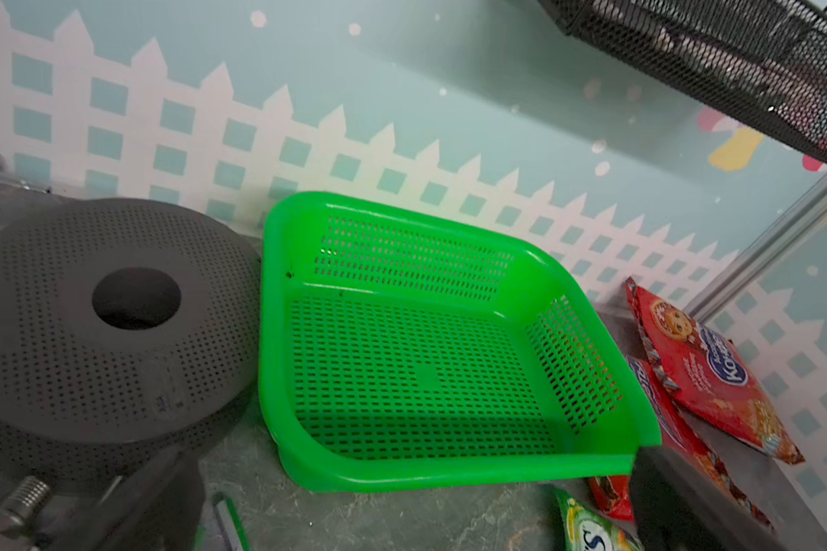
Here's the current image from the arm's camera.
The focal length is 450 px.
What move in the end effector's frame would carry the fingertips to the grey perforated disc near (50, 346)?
Left by 22.1 cm, down by 10.2 cm, forward by 15.4 cm.
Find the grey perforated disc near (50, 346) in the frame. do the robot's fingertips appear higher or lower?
Lower.
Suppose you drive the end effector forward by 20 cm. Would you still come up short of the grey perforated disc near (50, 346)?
No.
